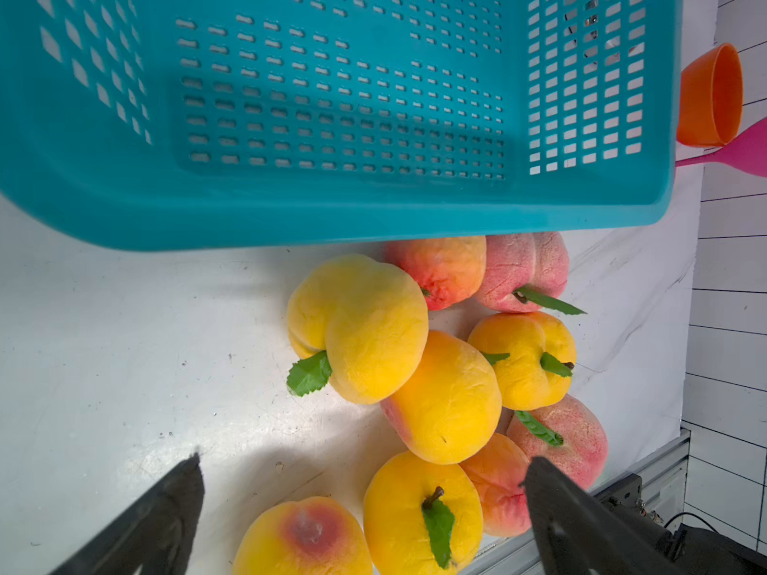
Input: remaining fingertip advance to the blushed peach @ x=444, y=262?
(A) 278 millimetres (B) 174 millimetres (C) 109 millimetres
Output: (C)
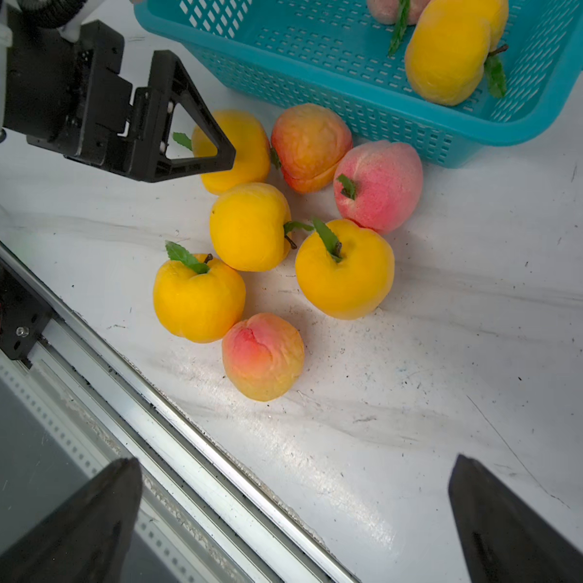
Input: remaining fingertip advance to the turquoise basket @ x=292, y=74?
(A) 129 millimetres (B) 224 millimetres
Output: (B)
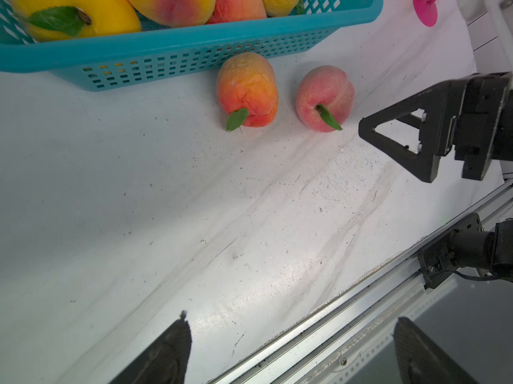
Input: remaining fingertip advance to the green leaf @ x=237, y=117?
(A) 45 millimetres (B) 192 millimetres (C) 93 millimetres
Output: (B)
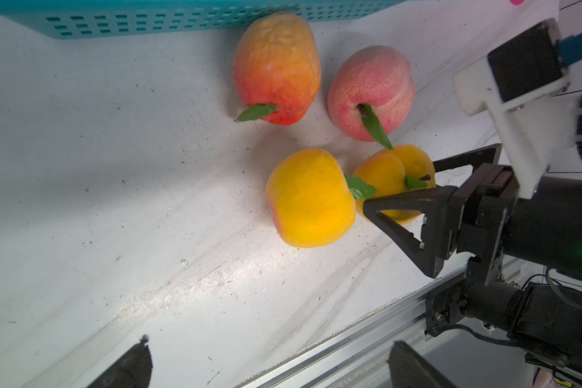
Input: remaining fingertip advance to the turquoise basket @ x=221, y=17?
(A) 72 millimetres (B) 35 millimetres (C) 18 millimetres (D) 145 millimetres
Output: (D)
